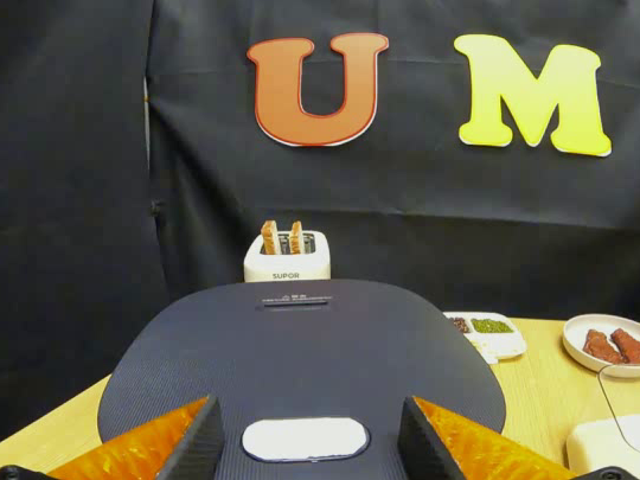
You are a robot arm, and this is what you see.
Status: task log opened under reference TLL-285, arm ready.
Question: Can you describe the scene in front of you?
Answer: A large dark appliance with a rounded top fills the middle of a light wooden table, with a white toaster behind it and some food in dishes to the right. A black cloth hangs at the back, with a large orange U and a yellow M on it. Two gripper fingers with orange parts reach in from the bottom of the view.

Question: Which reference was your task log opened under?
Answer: My task log was opened under reference TLL-285.

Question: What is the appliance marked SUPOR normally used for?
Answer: It is a toaster, normally used for browning slices of bread.

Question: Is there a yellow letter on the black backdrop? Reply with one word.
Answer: Yes

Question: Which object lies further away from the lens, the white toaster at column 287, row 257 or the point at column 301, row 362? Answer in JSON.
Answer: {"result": "white toaster"}

